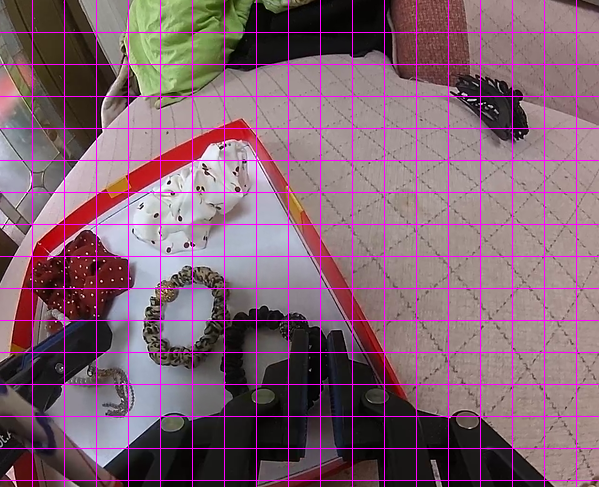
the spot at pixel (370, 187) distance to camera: 20.2 cm.
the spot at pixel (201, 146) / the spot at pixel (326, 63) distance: 22.5 cm.
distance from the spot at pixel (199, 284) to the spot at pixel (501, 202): 20.9 cm.
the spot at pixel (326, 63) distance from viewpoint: 34.9 cm.
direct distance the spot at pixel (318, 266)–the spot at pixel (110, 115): 64.5 cm.
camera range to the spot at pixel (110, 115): 51.6 cm.
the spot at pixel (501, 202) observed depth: 16.9 cm.
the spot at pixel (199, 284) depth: 16.9 cm.
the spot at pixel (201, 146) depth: 25.1 cm.
